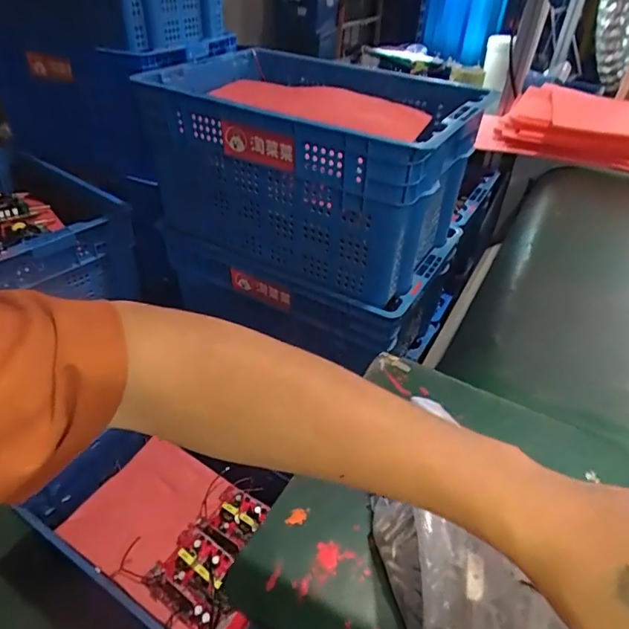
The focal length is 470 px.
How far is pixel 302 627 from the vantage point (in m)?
0.323

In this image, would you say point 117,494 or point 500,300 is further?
point 117,494

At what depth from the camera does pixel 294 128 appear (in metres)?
0.736

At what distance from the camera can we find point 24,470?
20.6 centimetres

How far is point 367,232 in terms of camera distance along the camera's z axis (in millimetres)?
779

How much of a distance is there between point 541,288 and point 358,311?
0.619 m

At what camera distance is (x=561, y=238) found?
1.148 m

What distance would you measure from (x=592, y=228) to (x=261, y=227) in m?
0.789

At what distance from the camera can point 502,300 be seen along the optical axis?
70.8 cm

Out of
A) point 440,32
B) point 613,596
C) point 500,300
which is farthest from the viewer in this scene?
point 440,32

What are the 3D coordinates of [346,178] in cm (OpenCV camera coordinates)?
(4.9, -21.2, 74.0)

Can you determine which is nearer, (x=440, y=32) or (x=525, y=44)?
(x=525, y=44)

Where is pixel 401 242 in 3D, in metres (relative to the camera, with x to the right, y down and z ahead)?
(0.144, -0.120, 0.786)

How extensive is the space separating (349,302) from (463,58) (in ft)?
4.375

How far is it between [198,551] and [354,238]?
659 millimetres

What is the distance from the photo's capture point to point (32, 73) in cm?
130.2

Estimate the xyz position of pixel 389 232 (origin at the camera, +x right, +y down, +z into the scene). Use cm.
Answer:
(12.2, -13.2, 76.5)

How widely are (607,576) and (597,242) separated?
114.3 cm

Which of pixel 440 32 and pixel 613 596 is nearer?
pixel 613 596

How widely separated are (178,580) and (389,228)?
745mm

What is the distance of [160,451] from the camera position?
1098mm

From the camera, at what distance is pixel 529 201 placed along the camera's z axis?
0.993 meters

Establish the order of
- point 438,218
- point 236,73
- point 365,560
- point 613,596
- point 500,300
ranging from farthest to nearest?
point 236,73
point 438,218
point 500,300
point 365,560
point 613,596
